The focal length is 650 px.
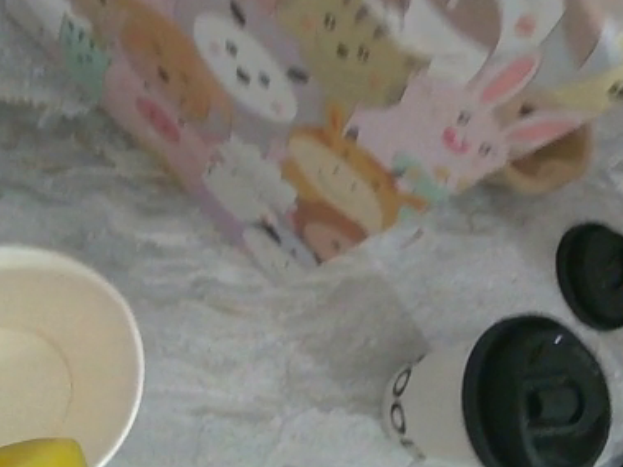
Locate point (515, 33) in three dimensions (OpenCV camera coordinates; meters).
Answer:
(0.055, -0.054, 0.167)

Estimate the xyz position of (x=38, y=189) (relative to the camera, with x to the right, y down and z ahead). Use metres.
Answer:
(-0.138, -0.022, 0.350)

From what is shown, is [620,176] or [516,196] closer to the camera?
[516,196]

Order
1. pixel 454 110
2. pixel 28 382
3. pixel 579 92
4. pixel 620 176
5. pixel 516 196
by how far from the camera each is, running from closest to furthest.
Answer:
pixel 579 92 < pixel 454 110 < pixel 28 382 < pixel 516 196 < pixel 620 176

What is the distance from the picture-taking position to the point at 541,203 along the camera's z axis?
49.5 centimetres

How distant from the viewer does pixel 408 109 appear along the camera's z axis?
214 millimetres

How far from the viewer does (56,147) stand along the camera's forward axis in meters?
0.36

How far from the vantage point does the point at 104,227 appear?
1.175ft

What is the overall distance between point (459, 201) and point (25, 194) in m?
0.28

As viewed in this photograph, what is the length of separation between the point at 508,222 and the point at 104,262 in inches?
11.22

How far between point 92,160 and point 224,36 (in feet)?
0.48

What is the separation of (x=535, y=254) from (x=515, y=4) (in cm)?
34.9

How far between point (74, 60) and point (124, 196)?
0.245 ft

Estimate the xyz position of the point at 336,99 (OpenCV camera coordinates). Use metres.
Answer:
(0.009, -0.048, 0.233)

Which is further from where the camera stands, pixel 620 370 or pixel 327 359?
pixel 620 370

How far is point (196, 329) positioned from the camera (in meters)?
0.36

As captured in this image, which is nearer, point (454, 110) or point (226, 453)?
point (454, 110)

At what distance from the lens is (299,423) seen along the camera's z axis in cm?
37.3

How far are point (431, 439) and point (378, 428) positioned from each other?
6.1 cm

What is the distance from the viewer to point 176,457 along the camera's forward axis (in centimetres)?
34.2

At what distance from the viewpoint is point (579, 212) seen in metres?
0.51

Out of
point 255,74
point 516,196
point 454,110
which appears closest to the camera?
point 454,110

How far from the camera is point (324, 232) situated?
30.7cm
